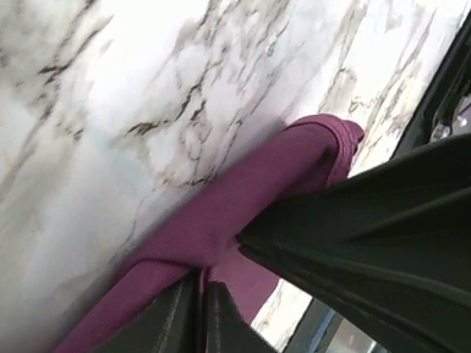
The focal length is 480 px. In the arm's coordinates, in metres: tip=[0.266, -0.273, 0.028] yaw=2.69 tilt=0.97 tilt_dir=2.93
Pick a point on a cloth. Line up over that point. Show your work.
Cloth: pixel (308, 156)
Spot straight below the gripper: (172, 274)
Error right in the image ≈ 0.046 m
Error up in the image ≈ 0.029 m
Image right, in the arm's axes = (cos(yaw), sin(yaw)) = (cos(2.69), sin(2.69)) = (-0.900, 0.436)
Image up, in the arm's axes = (-sin(yaw), cos(yaw)) = (-0.436, -0.900)
Move = error right × image right + error up × image up = 0.046 × (-0.900, 0.436) + 0.029 × (-0.436, -0.900) = (-0.054, -0.006) m
Target = tip + move = (0.266, -0.273) + (-0.054, -0.006) = (0.212, -0.279) m
Length of the move = √((-0.054)² + (-0.006)²) = 0.054 m
Lined up before the move (within 0.02 m)? 0.054 ≥ 0.02, so no
